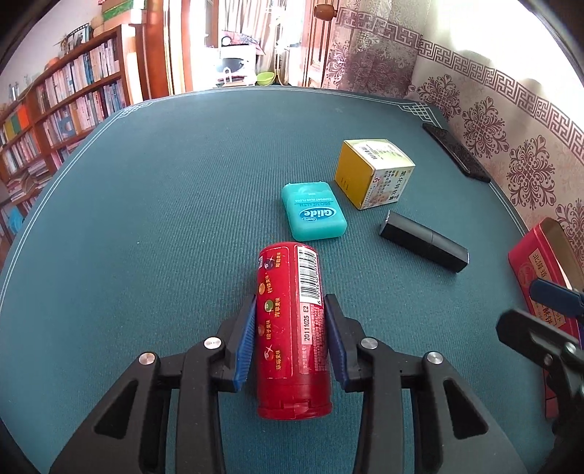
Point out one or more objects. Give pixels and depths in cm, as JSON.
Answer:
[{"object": "yellow-and-white medicine box", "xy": [374, 171], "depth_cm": 14.9}, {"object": "black rectangular tube", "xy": [423, 241], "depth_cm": 14.8}, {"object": "red cylindrical container", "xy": [292, 328], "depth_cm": 9.4}, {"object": "black phone", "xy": [456, 151], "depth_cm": 28.9}, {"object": "teal floss case", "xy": [313, 210], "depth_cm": 15.5}]

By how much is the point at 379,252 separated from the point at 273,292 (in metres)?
0.094

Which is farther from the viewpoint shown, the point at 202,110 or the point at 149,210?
the point at 202,110

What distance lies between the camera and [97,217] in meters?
0.159

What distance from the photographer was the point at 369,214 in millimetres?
182

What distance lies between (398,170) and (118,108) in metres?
1.262

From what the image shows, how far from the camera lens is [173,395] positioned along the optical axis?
91 millimetres

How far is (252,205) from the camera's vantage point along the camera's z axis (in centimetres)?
17.7

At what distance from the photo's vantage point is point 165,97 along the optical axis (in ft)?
1.174

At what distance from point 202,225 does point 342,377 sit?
14.1 cm

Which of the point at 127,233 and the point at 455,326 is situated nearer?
the point at 455,326

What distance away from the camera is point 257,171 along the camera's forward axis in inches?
8.03

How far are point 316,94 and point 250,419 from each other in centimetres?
48.7

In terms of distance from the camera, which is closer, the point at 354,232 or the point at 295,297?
the point at 295,297

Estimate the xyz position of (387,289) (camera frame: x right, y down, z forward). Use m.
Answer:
(0.067, 0.031, 0.141)

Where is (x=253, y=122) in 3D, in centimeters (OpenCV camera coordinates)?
(-4.7, -16.6, 27.1)

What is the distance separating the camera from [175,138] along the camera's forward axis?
24.2cm

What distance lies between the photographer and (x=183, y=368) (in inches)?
2.44
